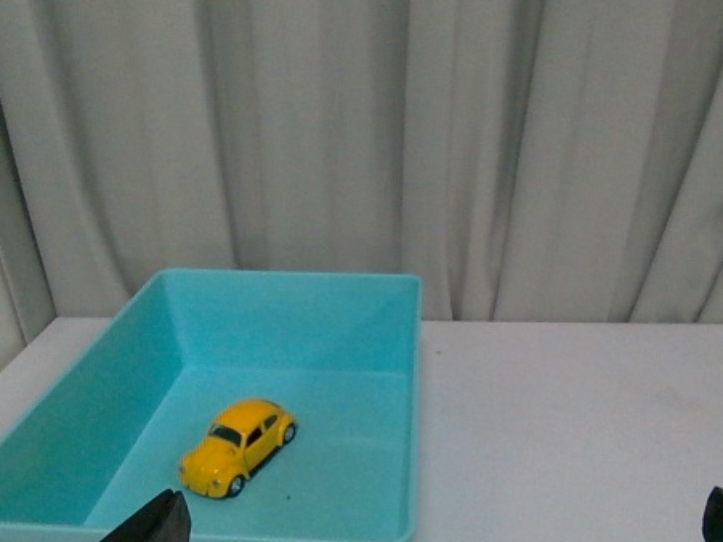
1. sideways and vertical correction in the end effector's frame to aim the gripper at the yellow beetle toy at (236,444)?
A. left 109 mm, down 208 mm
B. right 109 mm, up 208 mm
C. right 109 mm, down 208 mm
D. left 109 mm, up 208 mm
A
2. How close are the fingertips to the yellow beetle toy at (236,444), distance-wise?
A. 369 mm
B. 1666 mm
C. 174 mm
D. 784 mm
A
